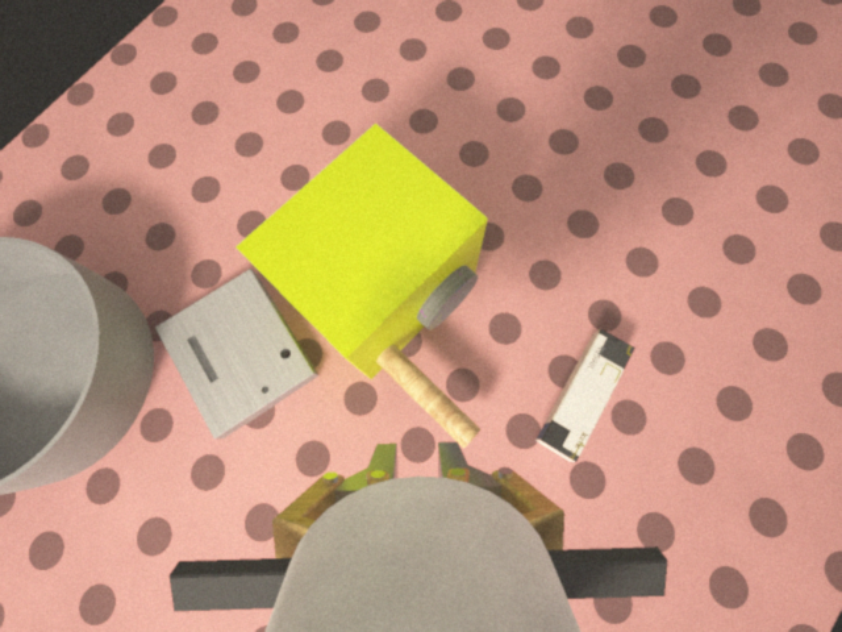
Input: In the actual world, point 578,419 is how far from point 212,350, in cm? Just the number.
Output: 22.1
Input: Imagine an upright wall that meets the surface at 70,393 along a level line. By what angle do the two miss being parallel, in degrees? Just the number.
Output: 90
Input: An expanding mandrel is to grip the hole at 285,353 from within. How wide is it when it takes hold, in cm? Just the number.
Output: 0.7
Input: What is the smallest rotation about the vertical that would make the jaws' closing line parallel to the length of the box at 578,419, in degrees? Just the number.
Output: 57
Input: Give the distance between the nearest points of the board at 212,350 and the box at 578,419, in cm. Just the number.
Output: 13.8
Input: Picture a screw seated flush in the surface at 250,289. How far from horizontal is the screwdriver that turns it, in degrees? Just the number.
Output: 89
